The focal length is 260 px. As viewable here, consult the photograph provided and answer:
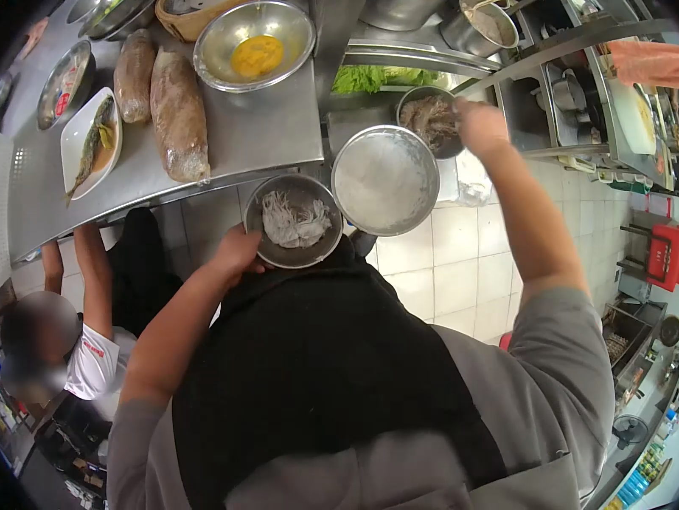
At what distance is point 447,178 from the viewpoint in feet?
1.882

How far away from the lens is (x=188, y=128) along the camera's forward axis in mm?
238

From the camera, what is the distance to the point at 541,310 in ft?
0.690

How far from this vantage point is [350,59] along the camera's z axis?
330 millimetres

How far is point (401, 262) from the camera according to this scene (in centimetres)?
125.0

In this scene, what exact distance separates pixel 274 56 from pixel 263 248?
1.107 ft

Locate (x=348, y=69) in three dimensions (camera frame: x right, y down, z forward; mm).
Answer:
(12, -353, 405)

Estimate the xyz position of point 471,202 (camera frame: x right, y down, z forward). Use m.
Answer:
(0.465, -0.190, 0.832)

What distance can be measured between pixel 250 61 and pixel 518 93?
141.7 centimetres

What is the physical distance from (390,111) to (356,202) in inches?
9.29

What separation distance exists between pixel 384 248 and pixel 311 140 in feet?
3.067

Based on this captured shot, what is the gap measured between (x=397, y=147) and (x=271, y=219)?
0.301 meters

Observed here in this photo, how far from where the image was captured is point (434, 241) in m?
1.251

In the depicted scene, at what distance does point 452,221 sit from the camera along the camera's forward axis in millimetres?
1256

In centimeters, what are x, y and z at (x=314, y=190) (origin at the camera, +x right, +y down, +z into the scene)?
(-5.0, -12.5, 50.0)

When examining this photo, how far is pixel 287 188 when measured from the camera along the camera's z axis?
0.489 metres

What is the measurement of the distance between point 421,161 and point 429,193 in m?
0.070

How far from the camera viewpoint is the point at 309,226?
0.472 metres
